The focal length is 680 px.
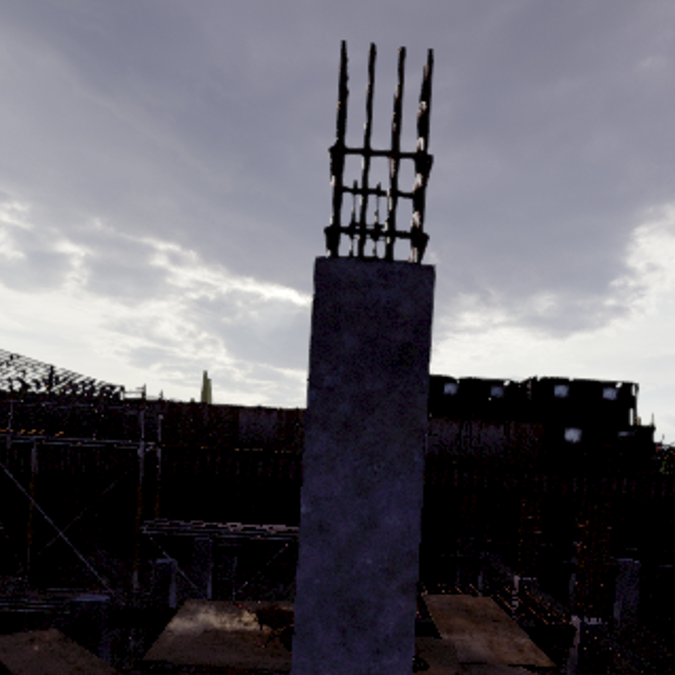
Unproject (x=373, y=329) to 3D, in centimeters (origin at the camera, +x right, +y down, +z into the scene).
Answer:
(19, -3, 343)

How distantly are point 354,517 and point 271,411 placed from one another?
32.5m

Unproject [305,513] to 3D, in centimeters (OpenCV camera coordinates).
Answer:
(-15, 86, 328)

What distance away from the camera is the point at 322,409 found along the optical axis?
3.37m

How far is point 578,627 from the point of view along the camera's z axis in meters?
12.5

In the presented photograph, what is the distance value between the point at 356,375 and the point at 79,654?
344 inches

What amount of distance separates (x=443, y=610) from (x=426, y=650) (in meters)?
3.42

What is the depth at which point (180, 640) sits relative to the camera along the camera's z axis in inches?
422

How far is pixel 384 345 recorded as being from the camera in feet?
11.2

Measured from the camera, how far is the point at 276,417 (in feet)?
116

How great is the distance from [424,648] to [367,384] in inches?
342

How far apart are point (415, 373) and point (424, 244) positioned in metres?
0.70

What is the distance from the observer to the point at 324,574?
3.22 m

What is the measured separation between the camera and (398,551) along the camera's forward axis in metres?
3.23

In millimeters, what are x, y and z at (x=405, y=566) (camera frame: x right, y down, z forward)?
(338, 1128, 3215)

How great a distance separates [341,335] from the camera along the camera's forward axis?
135 inches

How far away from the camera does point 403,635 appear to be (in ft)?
10.3
